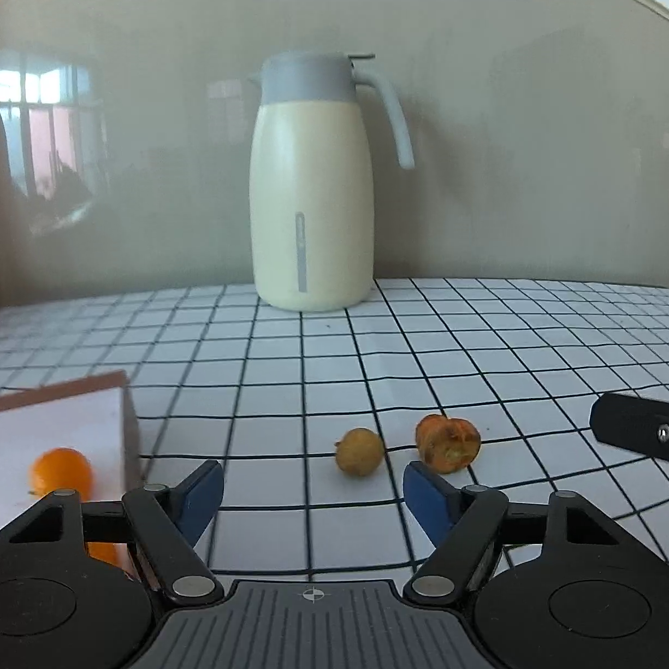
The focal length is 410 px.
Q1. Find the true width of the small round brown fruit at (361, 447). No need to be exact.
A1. 27 mm

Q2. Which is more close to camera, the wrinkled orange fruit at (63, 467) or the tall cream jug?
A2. the wrinkled orange fruit

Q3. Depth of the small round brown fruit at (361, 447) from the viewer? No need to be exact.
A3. 212 mm

